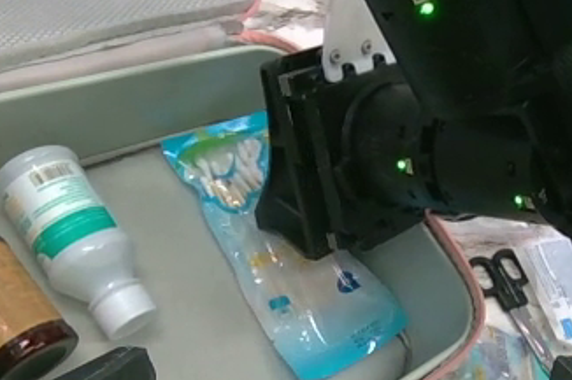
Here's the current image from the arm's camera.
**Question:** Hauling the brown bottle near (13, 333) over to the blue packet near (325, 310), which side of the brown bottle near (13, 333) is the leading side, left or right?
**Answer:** Right

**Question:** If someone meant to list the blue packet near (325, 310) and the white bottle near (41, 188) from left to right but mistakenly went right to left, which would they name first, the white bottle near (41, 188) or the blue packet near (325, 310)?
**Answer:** The blue packet

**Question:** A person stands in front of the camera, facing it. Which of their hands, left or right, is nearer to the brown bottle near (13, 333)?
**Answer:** Right

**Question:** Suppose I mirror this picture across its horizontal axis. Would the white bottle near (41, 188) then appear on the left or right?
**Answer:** Left

